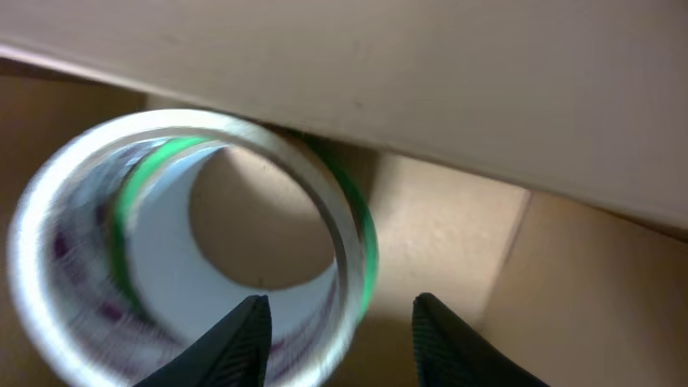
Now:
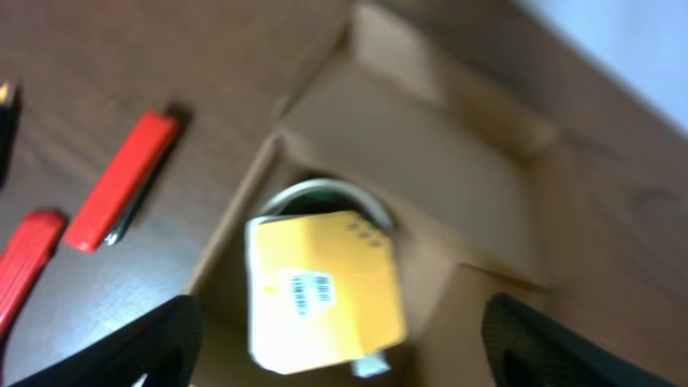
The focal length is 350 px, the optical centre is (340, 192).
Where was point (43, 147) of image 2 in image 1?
out of view
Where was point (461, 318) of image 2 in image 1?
[555, 302]
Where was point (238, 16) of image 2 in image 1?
out of view
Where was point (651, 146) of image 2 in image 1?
out of view
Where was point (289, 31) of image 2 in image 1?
out of view
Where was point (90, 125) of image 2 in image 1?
out of view
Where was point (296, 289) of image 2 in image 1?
out of view
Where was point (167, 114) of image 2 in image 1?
out of view
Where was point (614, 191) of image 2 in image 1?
out of view
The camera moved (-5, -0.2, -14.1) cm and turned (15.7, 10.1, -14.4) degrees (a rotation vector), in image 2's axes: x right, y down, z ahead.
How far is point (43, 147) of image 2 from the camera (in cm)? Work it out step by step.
In image 1: out of view, so can't triangulate
Depth by eye ≈ 25.4 cm
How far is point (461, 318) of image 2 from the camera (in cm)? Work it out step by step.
In image 1: (555, 302)
Lens distortion: small
With the camera's turn undone = (555, 302) rotated by (-15.7, -10.1, 14.4) degrees = (456, 453)
Shift in y = 453 - 318 = 135 px
Pixels from centre = 453 - 192 = 261 px
Depth = (focal length × move down - pixels from centre × move ahead) / shift = (350 × (-0.2) - 261 × (-14.1)) / 135 = (-70 - (-3680.1)) / 135 = 3610.1 / 135 = 26.7 cm
